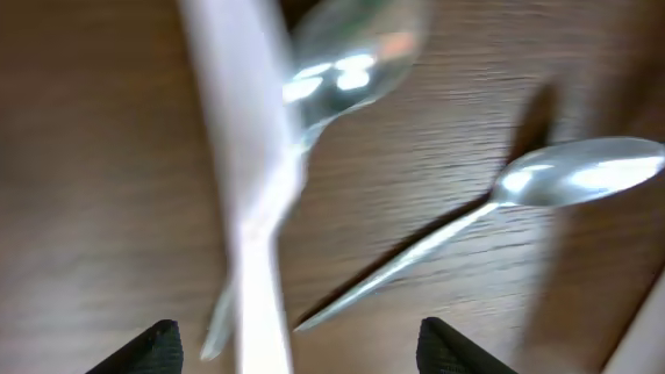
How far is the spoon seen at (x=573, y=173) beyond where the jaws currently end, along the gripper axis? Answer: roughly 3.9 centimeters
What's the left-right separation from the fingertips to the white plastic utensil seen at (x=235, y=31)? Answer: 1.5 centimeters left
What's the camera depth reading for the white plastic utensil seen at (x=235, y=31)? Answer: roughly 9.1 centimeters
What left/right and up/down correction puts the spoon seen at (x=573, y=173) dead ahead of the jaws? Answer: 8.6 centimeters right / 3.0 centimeters up
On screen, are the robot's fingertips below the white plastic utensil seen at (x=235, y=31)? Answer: yes
